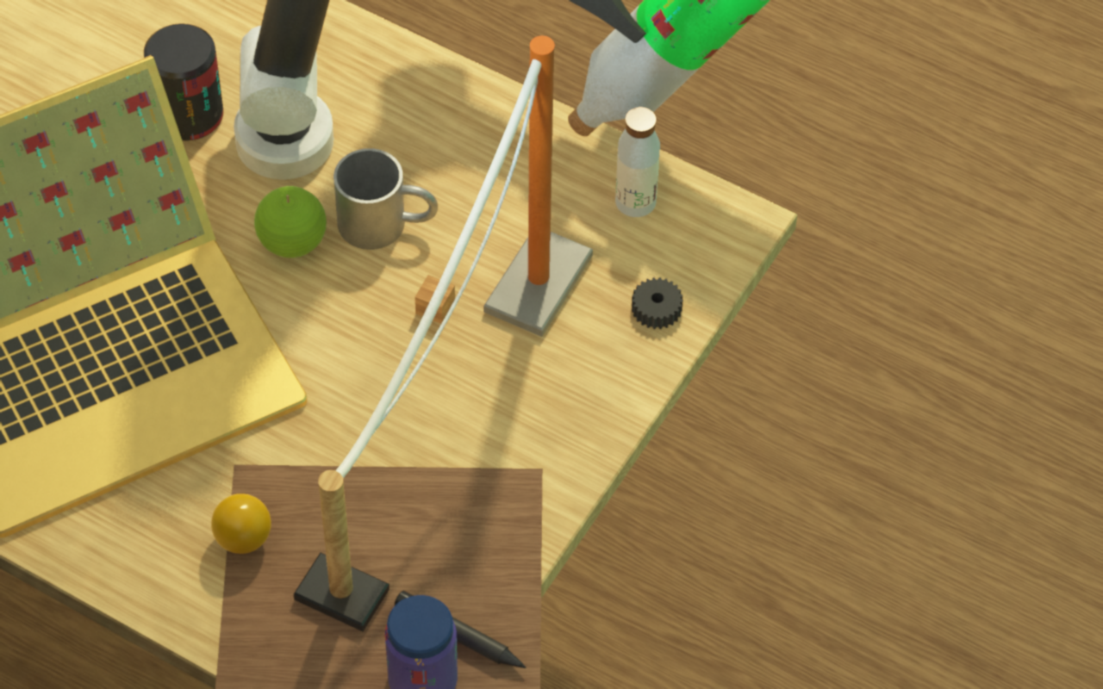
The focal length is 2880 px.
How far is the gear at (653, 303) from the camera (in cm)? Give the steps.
Real size: about 5.1 cm
Endpoints: (632, 303), (682, 303)
Size in the image = 682 - 632 = 50 px
Distance from the camera = focal length * real size / size in the image = 2880 * 5.1 / 50 = 293.8 cm
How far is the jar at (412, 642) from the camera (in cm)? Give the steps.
Real size: about 6.3 cm
Endpoints: (385, 642), (456, 642)
Size in the image = 456 - 385 = 71 px
Distance from the camera = focal length * real size / size in the image = 2880 * 6.3 / 71 = 255.5 cm
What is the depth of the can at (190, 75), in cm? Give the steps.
Real size: about 12.3 cm
Endpoints: (168, 25), (215, 129)
Size in the image = sqrt((215 - 168)^2 + (129 - 25)^2) = 114 px
Distance from the camera = focal length * real size / size in the image = 2880 * 12.3 / 114 = 310.7 cm
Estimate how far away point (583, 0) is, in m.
2.854
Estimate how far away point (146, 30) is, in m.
3.109
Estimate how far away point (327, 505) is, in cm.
256.1
